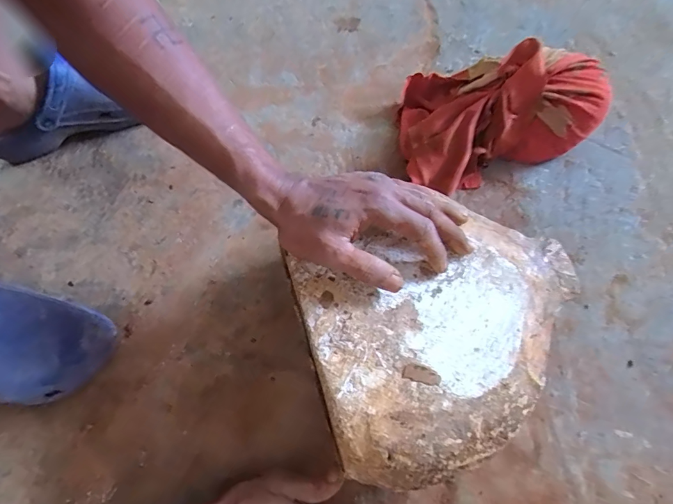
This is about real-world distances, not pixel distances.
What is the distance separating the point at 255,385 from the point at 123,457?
0.473 feet

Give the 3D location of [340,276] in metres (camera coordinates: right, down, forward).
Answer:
(0.003, 0.021, 0.336)

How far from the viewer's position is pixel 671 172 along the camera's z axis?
0.493 metres

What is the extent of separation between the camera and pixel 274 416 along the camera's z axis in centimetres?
41.7

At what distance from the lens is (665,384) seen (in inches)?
16.24

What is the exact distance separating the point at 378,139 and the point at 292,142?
0.115 metres

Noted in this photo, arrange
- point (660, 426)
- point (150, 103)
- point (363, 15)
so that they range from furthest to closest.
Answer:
point (363, 15) > point (660, 426) > point (150, 103)

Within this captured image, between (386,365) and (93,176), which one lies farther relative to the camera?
(93,176)

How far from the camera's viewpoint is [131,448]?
16.02 inches

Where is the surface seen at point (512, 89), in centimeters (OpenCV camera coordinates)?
(20.5, -18.8, 46.9)

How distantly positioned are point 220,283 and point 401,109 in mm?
333

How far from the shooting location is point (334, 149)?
534mm

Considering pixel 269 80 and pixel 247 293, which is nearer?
pixel 247 293

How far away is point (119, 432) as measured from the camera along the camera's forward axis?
1.352ft

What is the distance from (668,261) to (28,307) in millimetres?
692

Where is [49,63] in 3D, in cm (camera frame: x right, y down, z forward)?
(-32.7, -21.6, 46.1)

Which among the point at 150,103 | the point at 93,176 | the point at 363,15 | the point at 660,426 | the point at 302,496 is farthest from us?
the point at 363,15

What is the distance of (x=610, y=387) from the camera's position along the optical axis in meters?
0.415

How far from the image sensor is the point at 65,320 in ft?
1.333

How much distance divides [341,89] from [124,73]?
0.331 m

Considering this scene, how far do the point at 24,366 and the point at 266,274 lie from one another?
0.250 meters

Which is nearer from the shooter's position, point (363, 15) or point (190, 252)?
point (190, 252)

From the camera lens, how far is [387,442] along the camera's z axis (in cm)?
30.1
